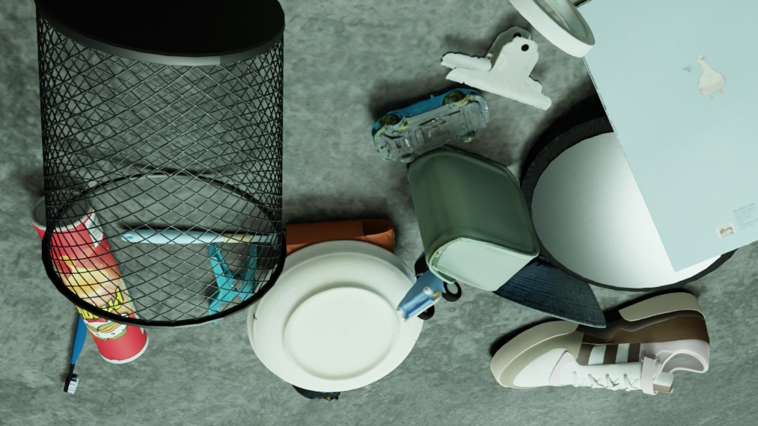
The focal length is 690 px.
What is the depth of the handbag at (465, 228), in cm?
64.6
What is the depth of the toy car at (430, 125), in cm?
60.6
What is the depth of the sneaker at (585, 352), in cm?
91.7
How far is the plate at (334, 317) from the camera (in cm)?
69.7
